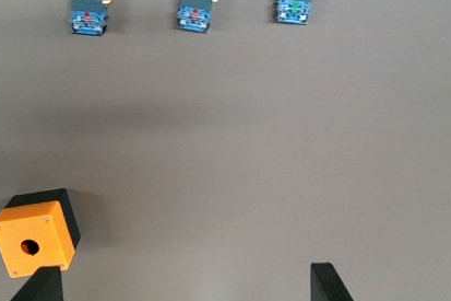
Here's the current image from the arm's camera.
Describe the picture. A plain grey surface is seen from above, with an orange and black block at the left, three small blue circuit-board-like items along the top edge, and dark gripper fingers at the bottom.
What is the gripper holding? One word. Nothing
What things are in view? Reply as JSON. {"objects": ["orange and black block with a round hole", "three blue circuit-board-like items", "dark gripper fingers", "grey surface"]}
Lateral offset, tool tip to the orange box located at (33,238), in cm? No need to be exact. left by 20 centimetres
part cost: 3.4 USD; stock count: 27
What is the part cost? The part cost is 3.4 USD.
